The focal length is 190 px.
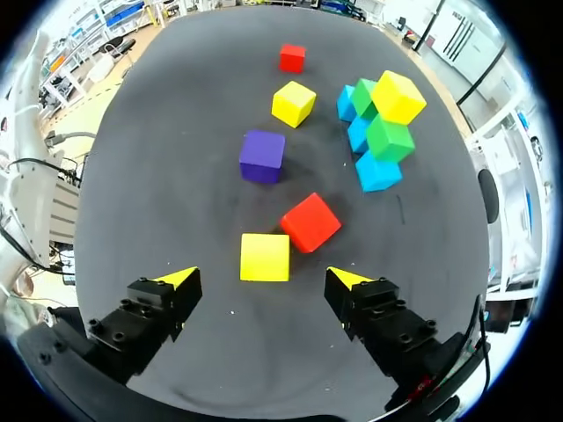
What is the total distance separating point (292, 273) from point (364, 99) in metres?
0.16

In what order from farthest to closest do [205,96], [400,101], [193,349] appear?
[205,96], [193,349], [400,101]

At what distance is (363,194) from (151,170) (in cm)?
20.6

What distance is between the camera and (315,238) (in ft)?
0.38

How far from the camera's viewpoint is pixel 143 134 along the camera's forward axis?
166 mm

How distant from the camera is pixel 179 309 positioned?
7.1cm

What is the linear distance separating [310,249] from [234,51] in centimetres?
29.6

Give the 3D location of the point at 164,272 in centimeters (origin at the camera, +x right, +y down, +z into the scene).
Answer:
(-9.0, 5.8, 13.3)

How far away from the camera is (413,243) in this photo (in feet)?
0.48

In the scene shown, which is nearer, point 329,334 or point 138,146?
point 329,334

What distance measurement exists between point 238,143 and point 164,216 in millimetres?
95

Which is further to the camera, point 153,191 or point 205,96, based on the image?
point 205,96

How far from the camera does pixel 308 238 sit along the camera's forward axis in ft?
0.38

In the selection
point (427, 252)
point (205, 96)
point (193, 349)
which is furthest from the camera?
point (205, 96)

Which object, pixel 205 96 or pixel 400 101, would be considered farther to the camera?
pixel 205 96

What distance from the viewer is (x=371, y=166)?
0.456 ft

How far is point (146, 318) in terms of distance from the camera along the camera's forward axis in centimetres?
4.9

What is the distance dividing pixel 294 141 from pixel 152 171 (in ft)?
0.47

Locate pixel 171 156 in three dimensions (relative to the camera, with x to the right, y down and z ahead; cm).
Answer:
(-9.7, -4.8, 16.0)

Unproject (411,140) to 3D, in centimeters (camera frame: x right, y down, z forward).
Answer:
(11.3, -5.2, 11.0)

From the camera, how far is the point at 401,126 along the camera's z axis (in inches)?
4.45

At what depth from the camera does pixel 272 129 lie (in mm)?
171

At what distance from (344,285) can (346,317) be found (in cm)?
1.7
